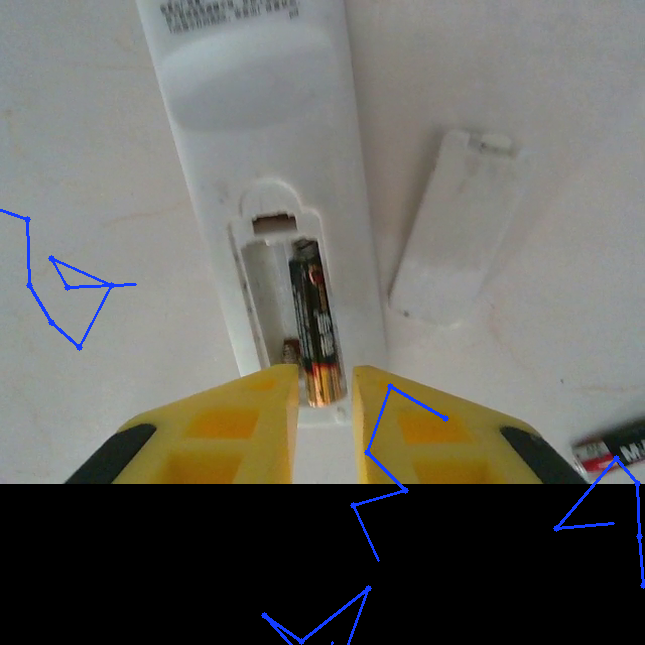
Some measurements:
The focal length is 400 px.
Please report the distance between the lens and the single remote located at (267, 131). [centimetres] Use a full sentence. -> The distance between the lens and the single remote located at (267, 131) is 9.6 centimeters.
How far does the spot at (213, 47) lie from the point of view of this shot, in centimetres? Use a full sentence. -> Relative to the camera, the spot at (213, 47) sits at a depth of 9.0 centimeters.
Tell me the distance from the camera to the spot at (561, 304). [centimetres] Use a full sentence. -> Looking through the camera, the spot at (561, 304) is about 12.3 centimeters away.
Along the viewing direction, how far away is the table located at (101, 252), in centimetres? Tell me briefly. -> The table located at (101, 252) sits 13.8 centimeters from the camera.
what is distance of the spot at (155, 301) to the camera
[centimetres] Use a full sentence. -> The image puts the spot at (155, 301) at a depth of 14.3 centimeters.
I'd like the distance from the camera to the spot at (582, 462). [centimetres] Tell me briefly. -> The depth at the spot at (582, 462) is 14.1 centimeters.
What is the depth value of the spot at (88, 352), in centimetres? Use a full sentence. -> The range from the camera to the spot at (88, 352) is 15.7 centimeters.
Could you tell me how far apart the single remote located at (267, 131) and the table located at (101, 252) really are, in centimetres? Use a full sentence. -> Going straight from the single remote located at (267, 131) to the table located at (101, 252) covers 8.2 centimeters.
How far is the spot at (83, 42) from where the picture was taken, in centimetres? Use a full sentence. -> The distance from the camera to the spot at (83, 42) comes out to 11.1 centimeters.
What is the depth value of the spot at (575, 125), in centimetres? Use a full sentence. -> From the lens, the spot at (575, 125) is about 10.3 centimeters away.
